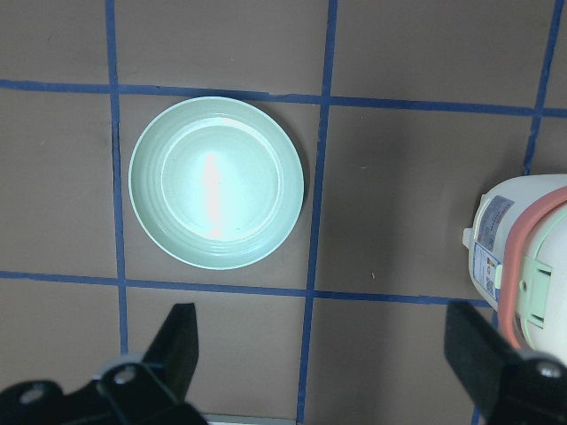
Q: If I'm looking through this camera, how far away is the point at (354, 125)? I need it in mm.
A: 476 millimetres from the camera.
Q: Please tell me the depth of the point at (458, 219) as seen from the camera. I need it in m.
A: Somewhere near 0.493 metres.
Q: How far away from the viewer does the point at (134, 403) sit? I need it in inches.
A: Roughly 3.7 inches.
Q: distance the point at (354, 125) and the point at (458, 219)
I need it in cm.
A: That's roughly 16.8 centimetres.
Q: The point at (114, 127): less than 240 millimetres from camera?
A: no
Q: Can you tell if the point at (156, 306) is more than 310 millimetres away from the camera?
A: yes
